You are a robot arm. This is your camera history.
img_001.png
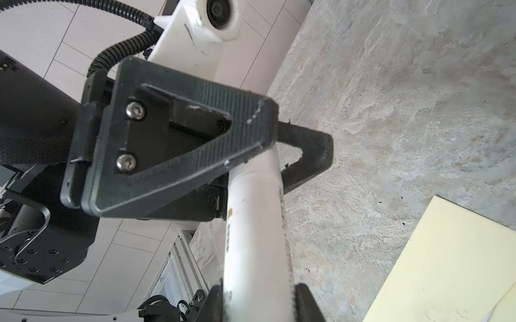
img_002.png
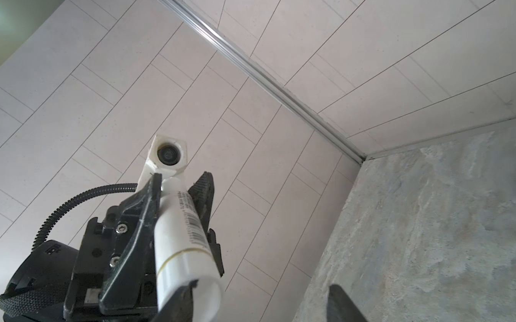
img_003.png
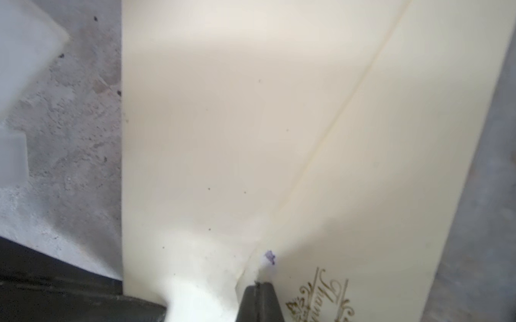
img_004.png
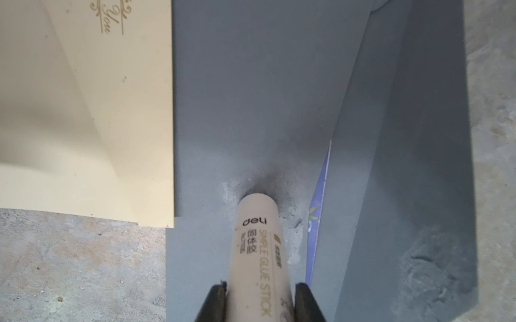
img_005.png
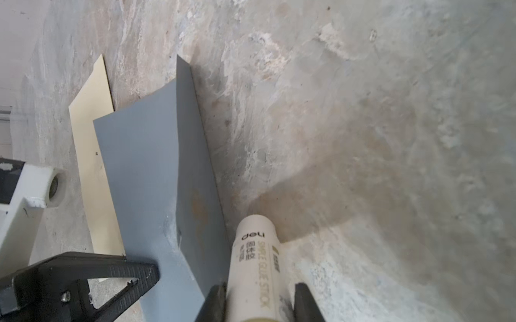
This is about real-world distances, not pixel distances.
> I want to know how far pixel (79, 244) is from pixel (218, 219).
Approx. 29.0 centimeters
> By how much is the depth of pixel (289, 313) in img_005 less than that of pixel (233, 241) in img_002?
63.2 centimeters
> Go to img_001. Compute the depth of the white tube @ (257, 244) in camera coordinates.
Approx. 9.0 centimeters
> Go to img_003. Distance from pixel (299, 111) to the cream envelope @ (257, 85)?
Approx. 1.6 centimeters
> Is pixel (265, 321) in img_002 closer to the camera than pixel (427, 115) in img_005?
No
